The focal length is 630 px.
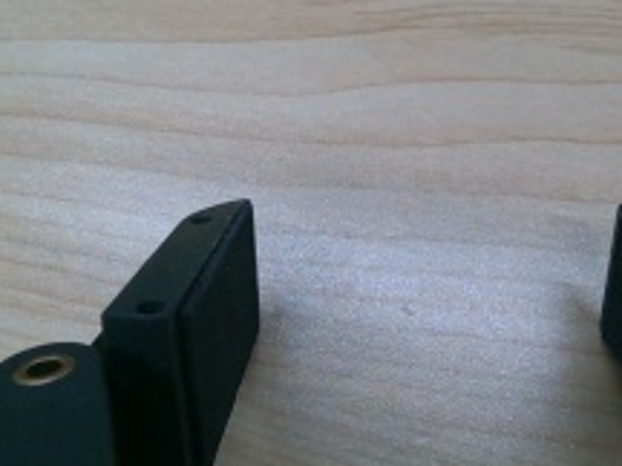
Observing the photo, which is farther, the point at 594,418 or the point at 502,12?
the point at 502,12

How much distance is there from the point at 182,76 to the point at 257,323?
0.060 m

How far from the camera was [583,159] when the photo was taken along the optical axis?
0.396 ft

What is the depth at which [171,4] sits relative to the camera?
0.149 meters

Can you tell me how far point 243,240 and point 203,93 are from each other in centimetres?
5.7

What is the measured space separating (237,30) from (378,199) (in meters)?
0.054

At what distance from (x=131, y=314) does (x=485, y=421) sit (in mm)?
61

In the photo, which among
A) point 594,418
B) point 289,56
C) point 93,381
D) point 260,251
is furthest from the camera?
point 289,56

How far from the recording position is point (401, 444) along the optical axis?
0.100m

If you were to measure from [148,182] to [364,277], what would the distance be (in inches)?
1.84

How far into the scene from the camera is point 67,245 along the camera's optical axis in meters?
0.122

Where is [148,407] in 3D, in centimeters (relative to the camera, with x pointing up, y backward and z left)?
(-1.9, -6.9, 1.7)

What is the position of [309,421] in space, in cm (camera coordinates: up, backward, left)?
(-3.1, -10.3, 0.0)

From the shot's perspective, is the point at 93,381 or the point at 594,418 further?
the point at 594,418

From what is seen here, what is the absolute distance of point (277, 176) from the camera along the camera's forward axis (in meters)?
0.125

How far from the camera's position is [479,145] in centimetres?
12.4

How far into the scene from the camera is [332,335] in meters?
0.109

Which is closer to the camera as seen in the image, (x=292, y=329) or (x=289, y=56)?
(x=292, y=329)

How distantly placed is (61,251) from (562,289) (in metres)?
0.092

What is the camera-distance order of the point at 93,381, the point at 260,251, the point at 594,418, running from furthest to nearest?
the point at 260,251 → the point at 594,418 → the point at 93,381

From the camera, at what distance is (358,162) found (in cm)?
12.5

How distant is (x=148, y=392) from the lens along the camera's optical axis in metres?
0.069

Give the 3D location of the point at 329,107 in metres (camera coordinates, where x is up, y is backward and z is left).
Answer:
(0.026, -0.131, -0.004)
